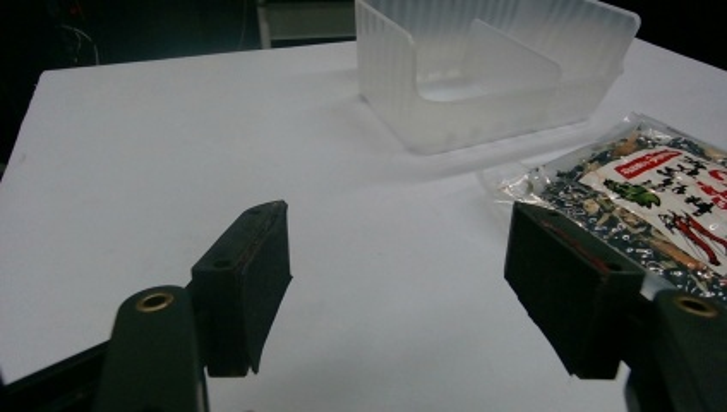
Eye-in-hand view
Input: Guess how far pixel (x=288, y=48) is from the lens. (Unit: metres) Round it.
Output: It's roughly 0.45 metres from the lens.
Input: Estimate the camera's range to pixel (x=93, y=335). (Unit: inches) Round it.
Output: Around 7 inches.
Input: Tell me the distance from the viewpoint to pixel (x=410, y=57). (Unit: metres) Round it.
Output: About 0.26 metres from the camera.
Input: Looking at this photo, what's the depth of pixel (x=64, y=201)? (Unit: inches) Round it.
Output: Its depth is about 10 inches.
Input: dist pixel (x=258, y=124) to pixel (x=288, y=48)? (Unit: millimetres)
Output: It's about 167 millimetres.
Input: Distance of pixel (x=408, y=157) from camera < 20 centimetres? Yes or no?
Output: No
